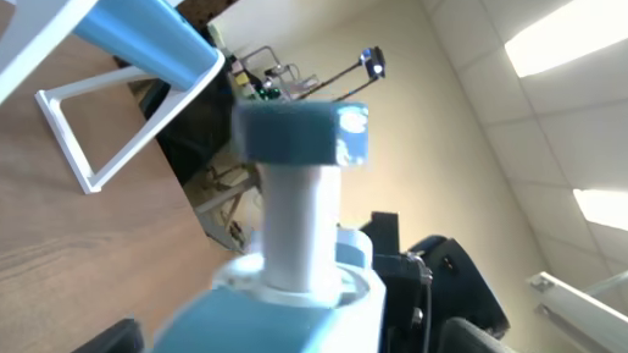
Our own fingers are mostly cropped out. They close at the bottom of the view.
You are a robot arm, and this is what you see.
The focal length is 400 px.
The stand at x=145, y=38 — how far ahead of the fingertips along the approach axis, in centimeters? 35.6 centimeters.
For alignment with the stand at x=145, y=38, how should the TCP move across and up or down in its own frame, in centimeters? Left: 16.4 centimeters, up: 3.9 centimeters.
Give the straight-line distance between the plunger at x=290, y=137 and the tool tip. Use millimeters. 59 millimeters.
